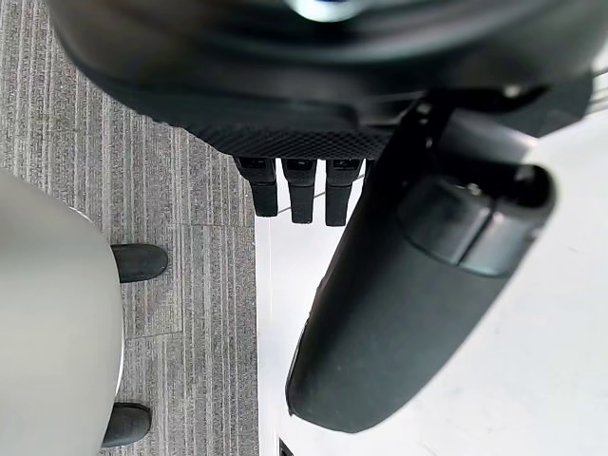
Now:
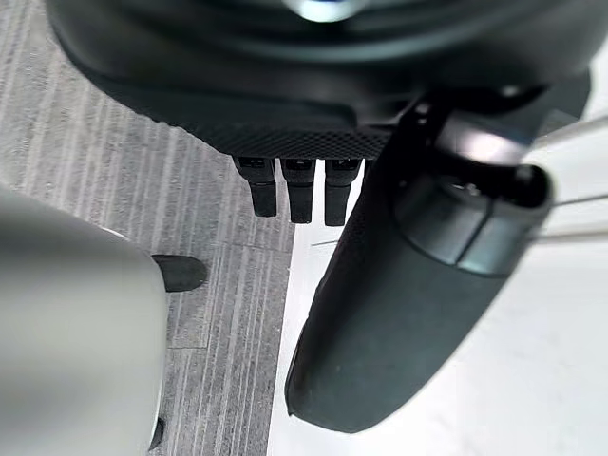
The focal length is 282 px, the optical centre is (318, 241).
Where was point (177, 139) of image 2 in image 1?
[111, 120]
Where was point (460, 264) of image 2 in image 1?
on the gripper
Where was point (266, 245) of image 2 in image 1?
[226, 222]
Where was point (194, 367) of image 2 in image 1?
[172, 351]
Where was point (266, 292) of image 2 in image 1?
[234, 268]
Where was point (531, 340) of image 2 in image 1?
hidden
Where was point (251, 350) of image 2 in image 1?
[228, 326]
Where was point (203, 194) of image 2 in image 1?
[151, 176]
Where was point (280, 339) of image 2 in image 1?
[256, 312]
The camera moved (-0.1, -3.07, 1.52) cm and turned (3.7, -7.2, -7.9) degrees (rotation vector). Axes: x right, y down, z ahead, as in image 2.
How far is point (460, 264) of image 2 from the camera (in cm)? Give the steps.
Same point in image 1: it moves with the camera, so can't triangulate
Depth by eye ≈ 4.3 cm
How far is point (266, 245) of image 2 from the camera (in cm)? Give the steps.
Same point in image 1: (226, 222)
Lens distortion: small
Without the rotation = (226, 222) rotated by (-3.7, 7.2, 7.9) degrees = (266, 231)
Parallax in y = 231 − 245 = -14 px
Pixels from centre = 231 − 241 = -10 px
Depth = (focal length × move down − pixels from centre × move ahead) / parallax = (282 × (-3.07) − (-10) × 1.52) / (-14) = (-865.74 − (-15.2)) / (-14) = -850.54 / (-14) = 60.8 cm
